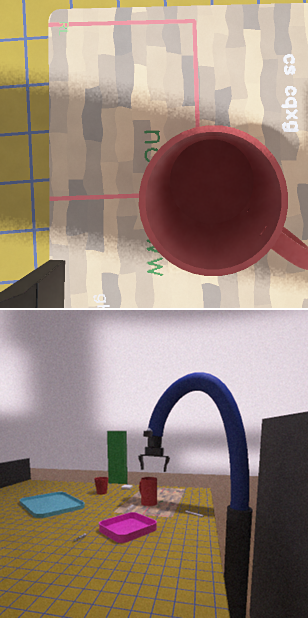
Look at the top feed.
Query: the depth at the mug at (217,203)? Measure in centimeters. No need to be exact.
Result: Roughly 27 cm.
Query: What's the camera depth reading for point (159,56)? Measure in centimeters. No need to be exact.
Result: Somewhere near 28 cm.
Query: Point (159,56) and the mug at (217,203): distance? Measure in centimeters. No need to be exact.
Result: About 12 cm apart.
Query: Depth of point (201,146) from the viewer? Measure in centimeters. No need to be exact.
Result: Approximately 27 cm.
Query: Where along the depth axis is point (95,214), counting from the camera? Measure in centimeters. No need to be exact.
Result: Maybe 29 cm.
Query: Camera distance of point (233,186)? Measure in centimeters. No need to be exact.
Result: 27 cm, roughly.
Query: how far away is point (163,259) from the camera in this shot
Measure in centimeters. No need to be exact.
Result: Its depth is about 28 cm.
